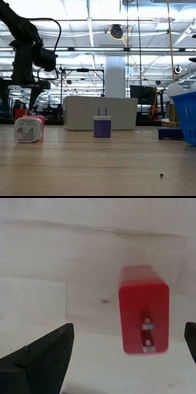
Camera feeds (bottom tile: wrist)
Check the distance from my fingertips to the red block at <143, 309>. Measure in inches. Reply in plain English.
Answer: Straight-line range from the fingertips to the red block at <143, 309>: 0.9 in.
